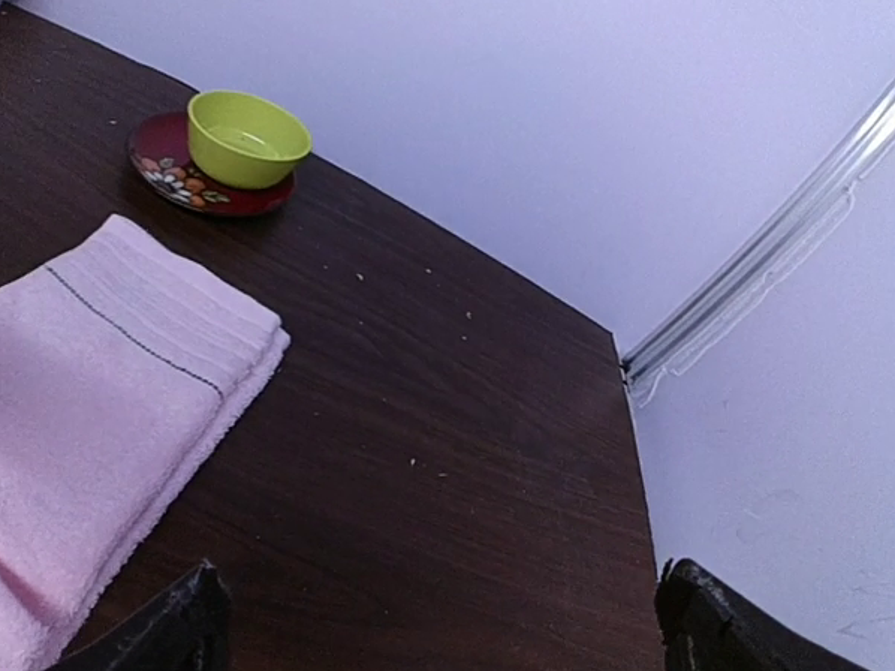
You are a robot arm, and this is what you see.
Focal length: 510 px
Q: If the camera pans right, will the bowl at (247, 129) drift toward the middle of the frame? Return JSON.
A: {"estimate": "no"}
Q: If you read the photo like a line of English text, does the bowl at (247, 129) come after or before the middle? Return JSON.
A: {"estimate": "before"}
